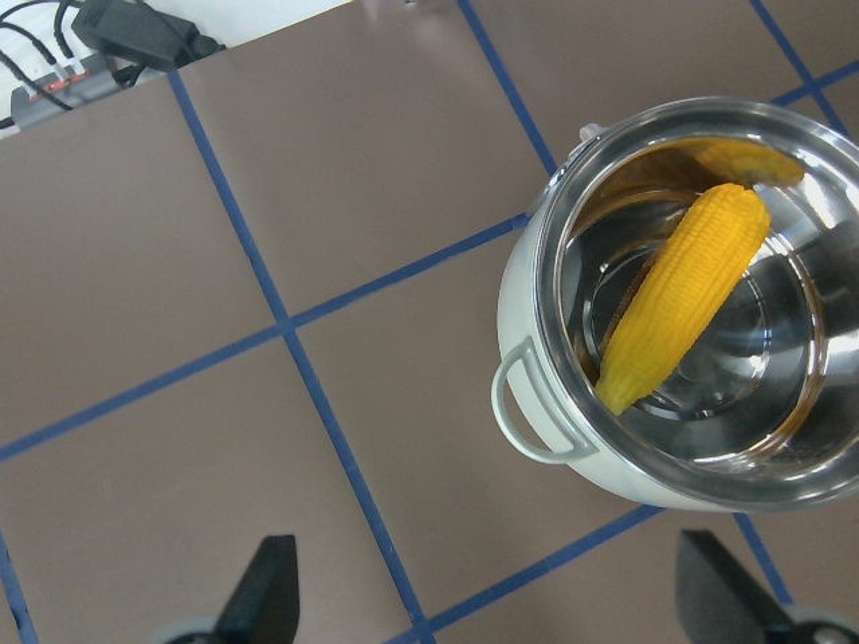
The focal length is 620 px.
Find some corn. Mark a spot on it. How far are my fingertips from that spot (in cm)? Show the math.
Where the fingertips would meet: at (481, 547), depth: about 16.0 cm
Corn: at (705, 255), depth: about 39.8 cm
Forward = object depth - fingertip depth = 39.8 - 16.0 = 23.8 cm
Right of the fingertips: about 16.1 cm
Down from the fingertips: about -10.0 cm
Total distance = sqrt(forward^2 + right^2 + down^2) = sqrt(23.8^2 + 16.1^2 + (-10.0)^2) = 30.4 cm
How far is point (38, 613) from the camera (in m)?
0.419
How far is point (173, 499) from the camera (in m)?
0.438
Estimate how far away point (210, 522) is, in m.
0.435
